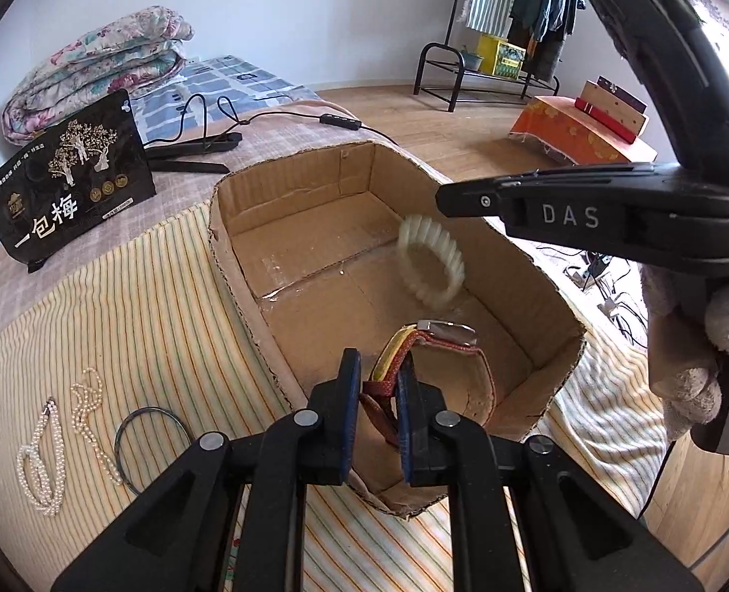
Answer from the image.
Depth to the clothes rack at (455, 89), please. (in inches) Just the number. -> 53.7
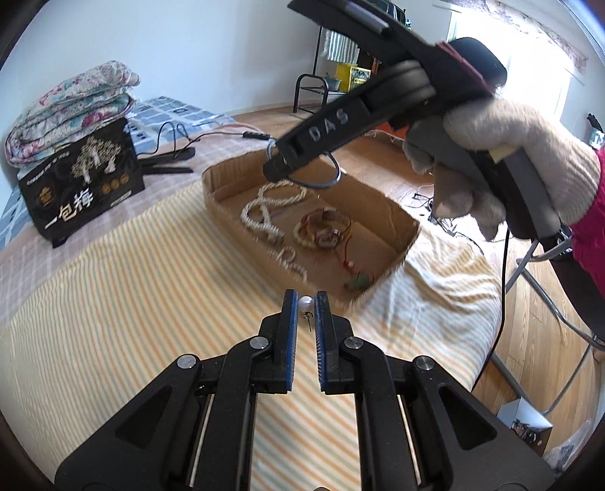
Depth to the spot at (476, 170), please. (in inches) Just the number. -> 4.1
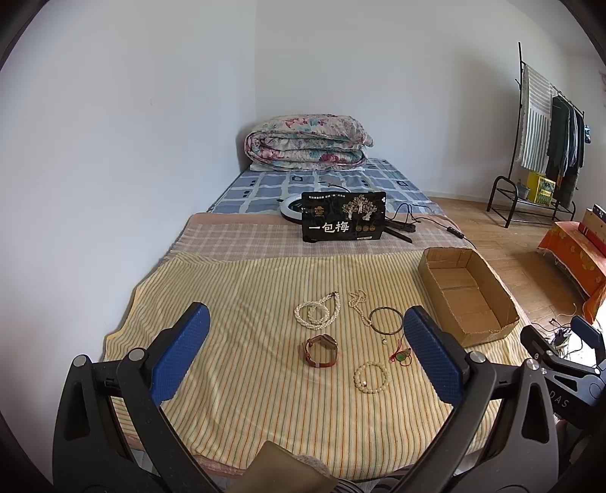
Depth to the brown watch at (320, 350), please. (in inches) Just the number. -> 14.6
